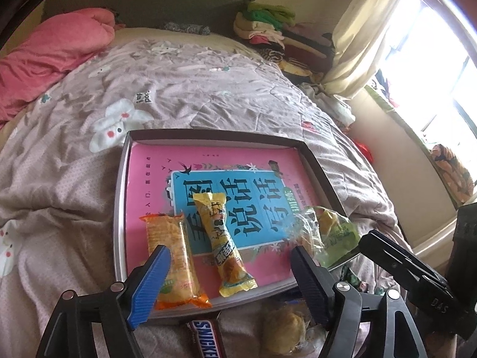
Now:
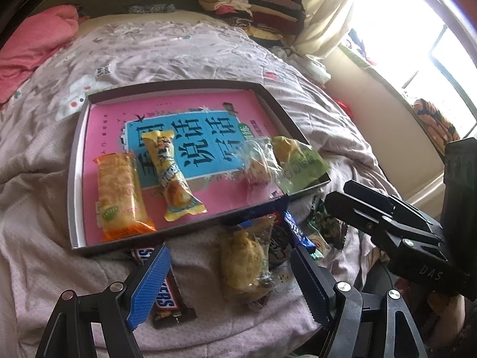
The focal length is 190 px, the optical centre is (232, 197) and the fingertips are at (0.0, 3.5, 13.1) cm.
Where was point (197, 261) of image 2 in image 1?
[243, 329]
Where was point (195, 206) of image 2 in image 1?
[247, 281]
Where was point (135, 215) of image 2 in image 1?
[192, 289]
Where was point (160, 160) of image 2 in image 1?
[217, 233]
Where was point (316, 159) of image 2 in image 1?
[351, 231]
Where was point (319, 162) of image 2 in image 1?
[353, 235]
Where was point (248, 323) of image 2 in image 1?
out of view
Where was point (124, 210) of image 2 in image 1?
[180, 284]
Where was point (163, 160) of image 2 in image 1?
[220, 233]
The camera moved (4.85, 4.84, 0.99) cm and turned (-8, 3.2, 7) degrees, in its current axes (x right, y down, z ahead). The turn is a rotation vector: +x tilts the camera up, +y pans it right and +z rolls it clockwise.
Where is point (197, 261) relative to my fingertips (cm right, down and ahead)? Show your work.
Same point in image 1: (243, 329)
Lens distortion: too large to triangulate
Estimated depth ~ 16.5 cm
Right of the camera ~ -3.2 cm
Down from the camera ~ 5.8 cm
Offset = (right, down, depth) - fingertips = (-3.2, 5.8, 16.5) - (0.0, 3.5, 13.1) = (-3.2, 2.3, 3.4) cm
Between the fingers? no
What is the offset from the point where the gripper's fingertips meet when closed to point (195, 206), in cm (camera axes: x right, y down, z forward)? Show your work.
Same point in image 1: (247, 281)
Lens distortion: small
Corrected for the turn = (247, 281) rotated by (8, -3.2, -7) degrees = (244, 249)
Parallax in x = 244 - 195 = 49 px
Pixels from centre = 244 - 232 = 12 px
Depth = (focal length * move right - pixels from centre * move ahead) / parallax = (190 * 4.85 - 12 * 0.99) / 49 = (921.5 - 11.88) / 49 = 909.62 / 49 = 18.6 cm
Right of the camera = (x - centre x) * depth / focal length = (195 - 232) * 18.6 / 190 = -3.6 cm
Down from the camera = (y - centre y) * depth / focal length = (206 - 197) * 18.6 / 190 = 0.9 cm
Offset = (right, down, depth) - fingertips = (-3.6, 0.9, 18.6) - (0.0, 3.5, 13.1) = (-3.6, -2.6, 5.5) cm
Between the fingers? no
